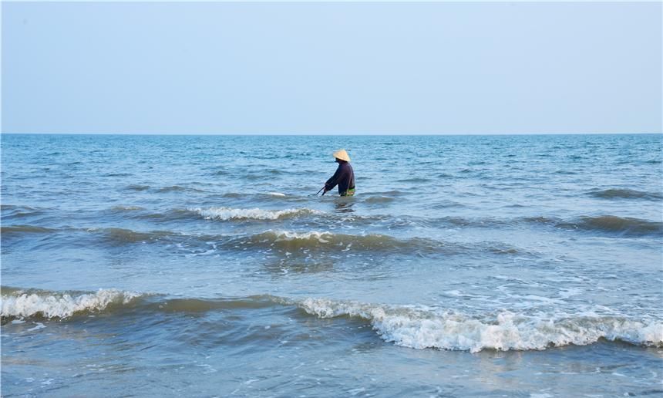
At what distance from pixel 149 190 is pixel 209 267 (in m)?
10.6

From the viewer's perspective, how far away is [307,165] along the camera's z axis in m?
30.4

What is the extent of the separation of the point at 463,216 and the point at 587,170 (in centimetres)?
1282

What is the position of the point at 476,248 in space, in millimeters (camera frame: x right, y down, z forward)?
(2203, 758, 9594)

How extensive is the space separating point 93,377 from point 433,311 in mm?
3230

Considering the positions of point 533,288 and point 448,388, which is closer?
point 448,388

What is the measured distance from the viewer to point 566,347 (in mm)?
5387

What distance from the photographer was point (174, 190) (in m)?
18.9

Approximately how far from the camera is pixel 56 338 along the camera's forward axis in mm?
6078

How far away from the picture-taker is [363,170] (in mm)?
26234

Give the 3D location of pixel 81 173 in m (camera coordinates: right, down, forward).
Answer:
(-10.40, -1.07, 26.17)

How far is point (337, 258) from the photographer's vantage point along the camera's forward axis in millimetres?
9383

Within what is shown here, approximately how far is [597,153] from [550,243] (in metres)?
28.7

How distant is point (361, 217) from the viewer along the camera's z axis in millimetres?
12680

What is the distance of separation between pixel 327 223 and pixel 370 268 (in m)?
3.61

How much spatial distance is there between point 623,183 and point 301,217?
1016 centimetres

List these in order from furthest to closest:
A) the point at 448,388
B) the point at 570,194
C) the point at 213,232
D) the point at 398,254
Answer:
the point at 570,194, the point at 213,232, the point at 398,254, the point at 448,388

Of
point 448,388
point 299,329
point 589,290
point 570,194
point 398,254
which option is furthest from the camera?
point 570,194

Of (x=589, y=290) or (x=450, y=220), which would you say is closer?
(x=589, y=290)

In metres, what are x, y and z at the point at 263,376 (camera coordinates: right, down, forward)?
(-0.53, 1.37, 4.88)

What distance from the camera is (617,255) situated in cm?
898

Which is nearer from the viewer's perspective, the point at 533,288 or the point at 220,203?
the point at 533,288

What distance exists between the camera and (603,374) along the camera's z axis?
4.77 m
